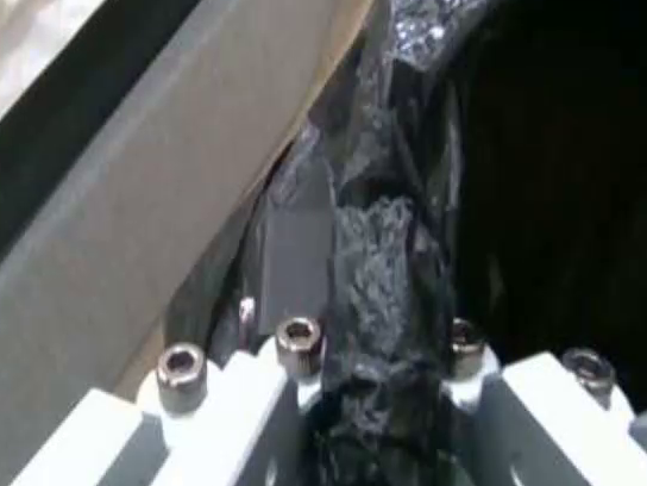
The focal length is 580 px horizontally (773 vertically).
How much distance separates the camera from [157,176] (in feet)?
1.804

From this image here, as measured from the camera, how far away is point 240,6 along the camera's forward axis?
0.632 m

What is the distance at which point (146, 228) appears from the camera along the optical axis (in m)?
0.549

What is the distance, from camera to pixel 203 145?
0.602m

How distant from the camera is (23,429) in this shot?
0.469m

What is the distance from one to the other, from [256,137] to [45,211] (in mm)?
277

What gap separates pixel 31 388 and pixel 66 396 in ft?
0.126

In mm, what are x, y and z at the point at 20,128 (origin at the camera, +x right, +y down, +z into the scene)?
(-229, -65, 424)

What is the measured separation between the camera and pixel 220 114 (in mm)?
619

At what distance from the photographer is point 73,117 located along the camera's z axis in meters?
0.472

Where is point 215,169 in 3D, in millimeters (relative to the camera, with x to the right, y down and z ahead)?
(-118, -60, 626)

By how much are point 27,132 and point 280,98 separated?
34.4 cm

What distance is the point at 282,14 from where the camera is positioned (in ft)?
2.335

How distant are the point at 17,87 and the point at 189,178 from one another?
209 millimetres
